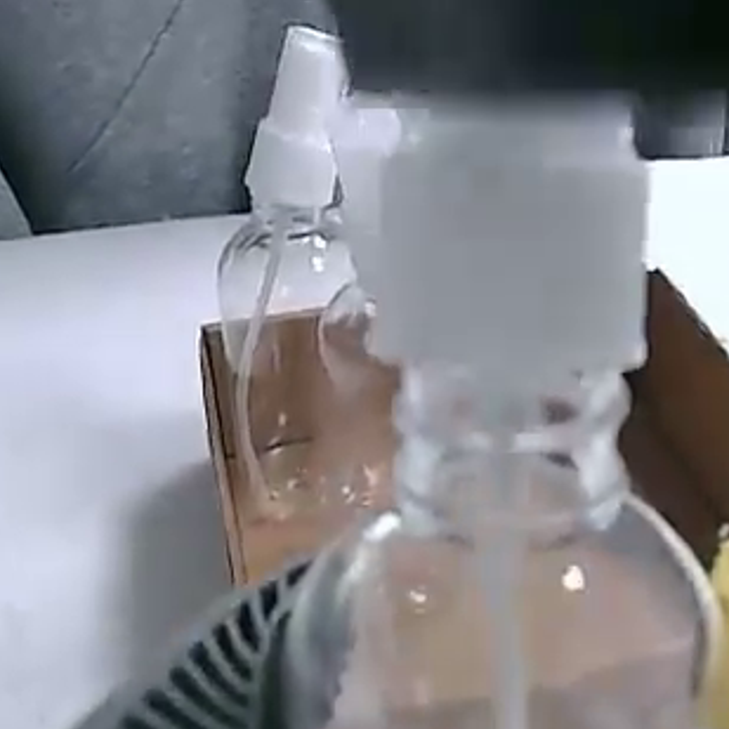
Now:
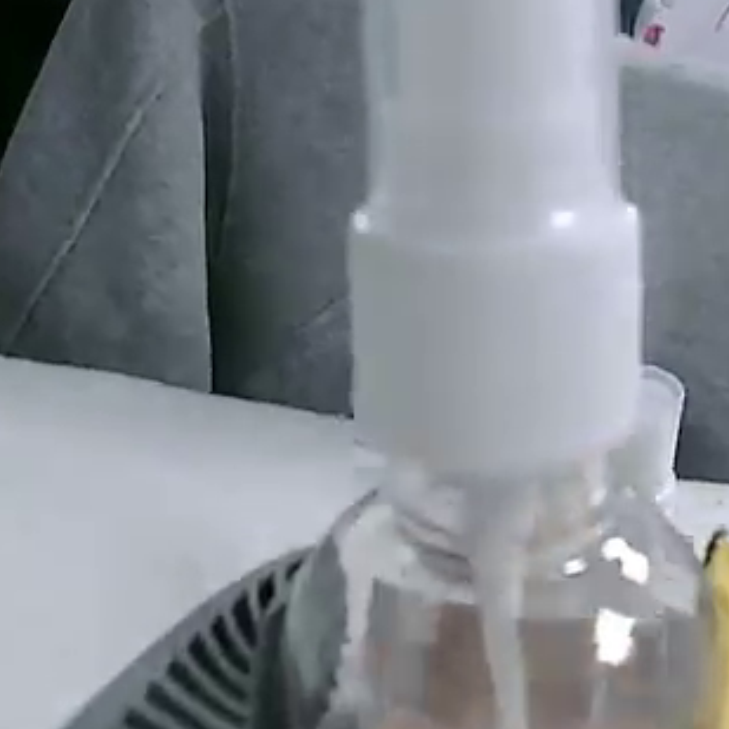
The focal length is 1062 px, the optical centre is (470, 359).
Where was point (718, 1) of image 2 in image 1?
out of view
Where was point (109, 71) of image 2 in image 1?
out of view
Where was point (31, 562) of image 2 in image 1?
out of view
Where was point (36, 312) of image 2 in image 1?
out of view
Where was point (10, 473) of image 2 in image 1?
out of view
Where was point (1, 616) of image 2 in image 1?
out of view
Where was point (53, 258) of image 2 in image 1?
out of view
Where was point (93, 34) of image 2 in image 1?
out of view
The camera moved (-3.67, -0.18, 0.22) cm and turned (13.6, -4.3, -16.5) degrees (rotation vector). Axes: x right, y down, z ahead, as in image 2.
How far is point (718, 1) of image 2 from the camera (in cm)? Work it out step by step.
In image 1: out of view, so can't triangulate
Depth by eye: about 241.3 cm
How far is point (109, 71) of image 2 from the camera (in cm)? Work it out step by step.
In image 1: out of view, so can't triangulate
Depth by eye: about 47.5 cm
